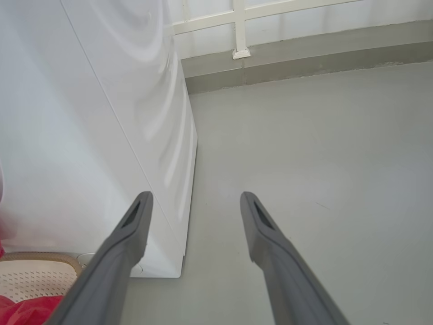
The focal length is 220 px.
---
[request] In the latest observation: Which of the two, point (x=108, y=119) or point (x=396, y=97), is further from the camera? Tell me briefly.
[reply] It would be point (x=396, y=97).
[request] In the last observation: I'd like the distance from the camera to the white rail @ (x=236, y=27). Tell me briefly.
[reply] Looks like 86.1 cm.
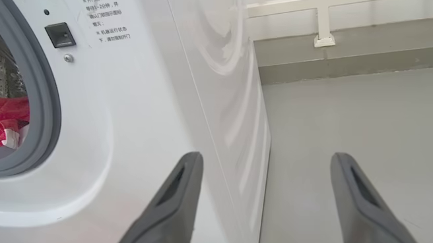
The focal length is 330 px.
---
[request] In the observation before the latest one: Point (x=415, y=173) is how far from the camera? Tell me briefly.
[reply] 50.1 cm.
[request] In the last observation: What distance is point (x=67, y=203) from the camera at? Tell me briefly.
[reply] Its depth is about 47.3 cm.
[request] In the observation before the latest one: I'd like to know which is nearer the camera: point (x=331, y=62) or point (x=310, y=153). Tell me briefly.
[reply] Point (x=310, y=153) is closer.
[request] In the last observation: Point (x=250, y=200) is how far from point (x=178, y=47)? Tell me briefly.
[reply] Estimated: 34.0 cm.
